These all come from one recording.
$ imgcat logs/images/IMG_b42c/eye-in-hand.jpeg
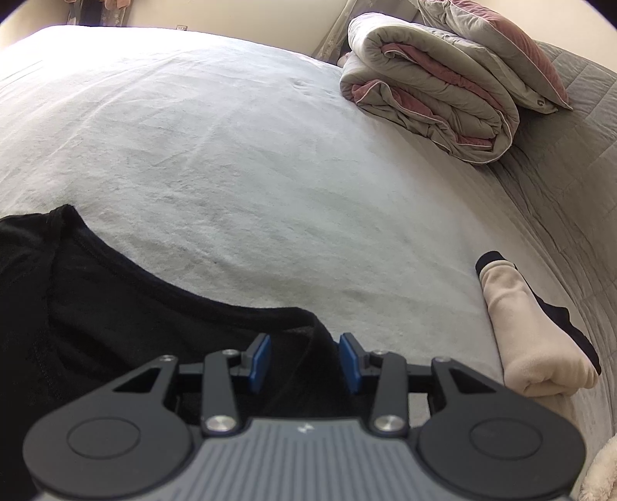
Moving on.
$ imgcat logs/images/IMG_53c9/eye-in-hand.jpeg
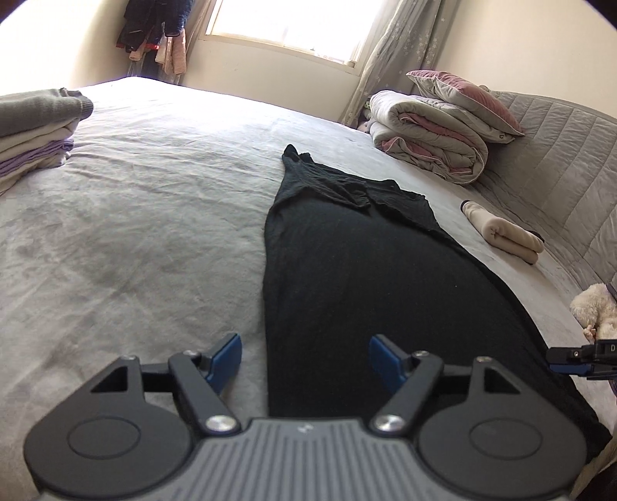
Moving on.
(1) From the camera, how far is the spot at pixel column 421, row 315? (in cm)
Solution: 23.6 centimeters
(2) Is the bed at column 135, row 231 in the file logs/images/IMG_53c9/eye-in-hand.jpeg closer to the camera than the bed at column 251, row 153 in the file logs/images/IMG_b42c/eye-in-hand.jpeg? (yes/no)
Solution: yes
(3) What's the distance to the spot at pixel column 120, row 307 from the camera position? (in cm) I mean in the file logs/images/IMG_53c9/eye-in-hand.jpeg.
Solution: 15.0 centimeters
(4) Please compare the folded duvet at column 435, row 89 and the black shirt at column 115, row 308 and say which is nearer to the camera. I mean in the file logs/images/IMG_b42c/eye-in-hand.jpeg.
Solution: the black shirt
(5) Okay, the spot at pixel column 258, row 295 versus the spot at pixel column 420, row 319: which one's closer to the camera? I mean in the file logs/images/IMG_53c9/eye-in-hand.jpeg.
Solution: the spot at pixel column 258, row 295
